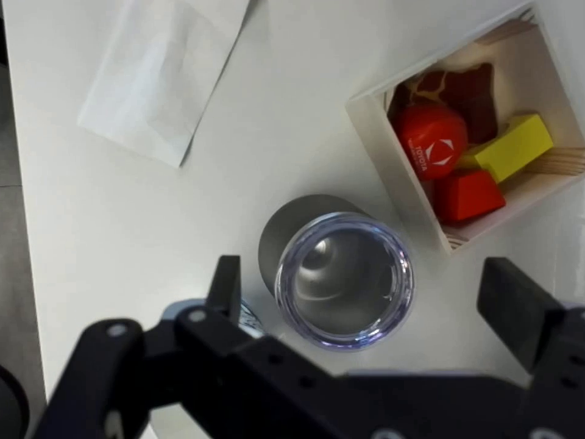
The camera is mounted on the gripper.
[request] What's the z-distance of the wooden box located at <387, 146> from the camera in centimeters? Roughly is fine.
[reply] 33
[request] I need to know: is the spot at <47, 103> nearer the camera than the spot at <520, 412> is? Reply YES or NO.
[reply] NO
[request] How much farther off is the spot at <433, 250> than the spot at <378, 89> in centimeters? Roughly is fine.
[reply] 8
